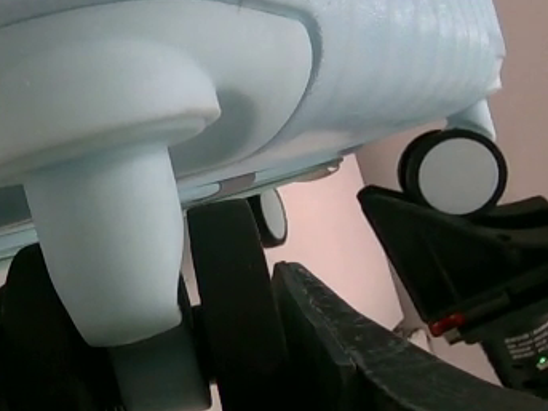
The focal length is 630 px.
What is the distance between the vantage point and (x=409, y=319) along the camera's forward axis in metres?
0.837

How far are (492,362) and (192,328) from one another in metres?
0.334

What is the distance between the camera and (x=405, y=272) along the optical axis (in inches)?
15.21

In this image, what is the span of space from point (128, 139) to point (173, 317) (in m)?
0.033

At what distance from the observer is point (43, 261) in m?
0.111

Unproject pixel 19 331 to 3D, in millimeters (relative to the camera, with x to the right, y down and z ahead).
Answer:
(-43, 21, 101)

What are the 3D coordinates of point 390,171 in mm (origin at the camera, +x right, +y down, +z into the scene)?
(143, -42, 812)

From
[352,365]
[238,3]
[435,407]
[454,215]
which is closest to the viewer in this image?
[435,407]

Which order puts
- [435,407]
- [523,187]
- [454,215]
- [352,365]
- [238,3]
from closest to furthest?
[435,407]
[352,365]
[238,3]
[454,215]
[523,187]

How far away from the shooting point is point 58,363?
101 millimetres

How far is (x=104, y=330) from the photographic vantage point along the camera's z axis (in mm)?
106

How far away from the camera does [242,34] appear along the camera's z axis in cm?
11.3

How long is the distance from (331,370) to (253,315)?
0.98 inches

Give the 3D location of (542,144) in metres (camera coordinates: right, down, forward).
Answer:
(0.296, -0.068, 0.742)

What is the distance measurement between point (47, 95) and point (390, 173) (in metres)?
0.745

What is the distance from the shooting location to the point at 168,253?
0.107 meters

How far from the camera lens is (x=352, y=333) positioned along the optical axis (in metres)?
0.100

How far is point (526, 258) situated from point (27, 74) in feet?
1.105

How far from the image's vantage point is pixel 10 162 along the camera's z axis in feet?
0.299

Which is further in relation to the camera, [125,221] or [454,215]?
[454,215]

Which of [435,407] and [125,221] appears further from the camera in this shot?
[125,221]
